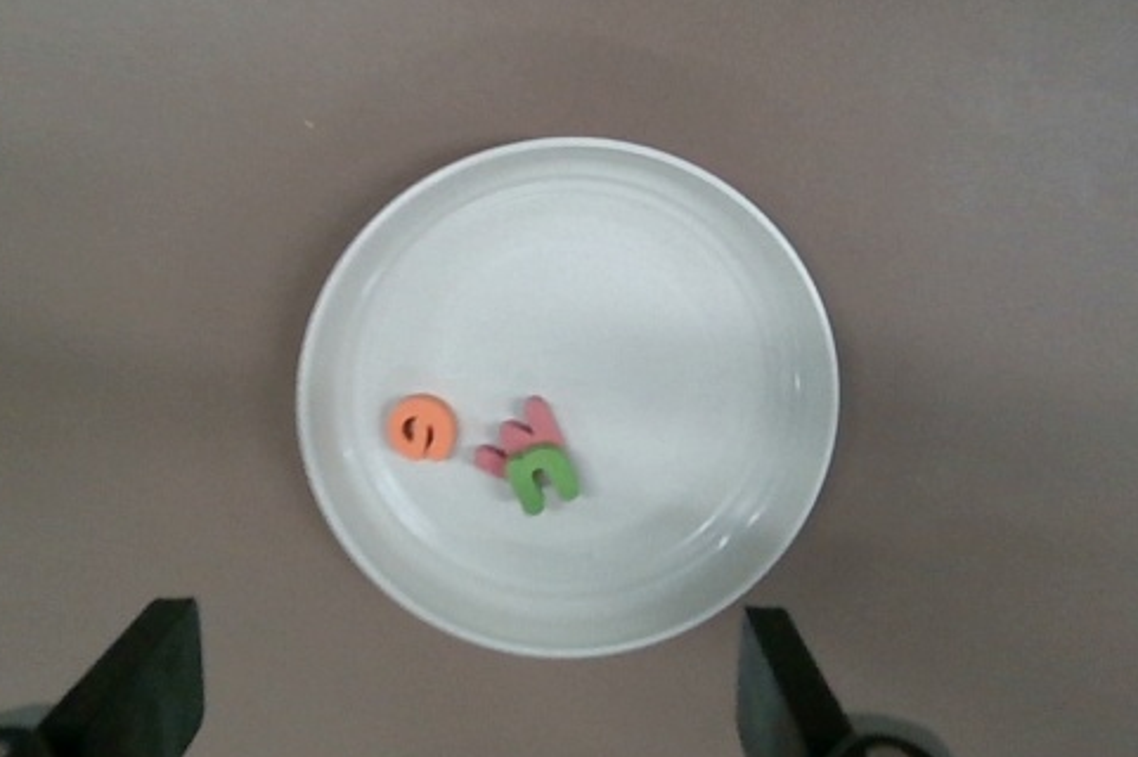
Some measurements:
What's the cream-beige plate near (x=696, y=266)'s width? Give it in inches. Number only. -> 7.8
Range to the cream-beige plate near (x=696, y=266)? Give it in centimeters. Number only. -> 34.2
